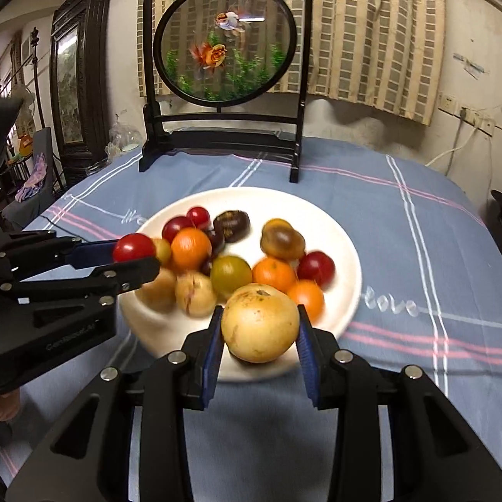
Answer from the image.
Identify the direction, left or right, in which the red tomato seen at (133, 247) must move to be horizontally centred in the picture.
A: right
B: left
A
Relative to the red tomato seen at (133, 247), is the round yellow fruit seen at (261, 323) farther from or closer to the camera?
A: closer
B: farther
A
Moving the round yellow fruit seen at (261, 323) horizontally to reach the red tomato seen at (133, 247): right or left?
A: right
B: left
B
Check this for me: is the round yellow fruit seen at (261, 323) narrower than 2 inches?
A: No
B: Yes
B
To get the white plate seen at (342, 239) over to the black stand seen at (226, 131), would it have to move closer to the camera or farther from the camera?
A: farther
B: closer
A
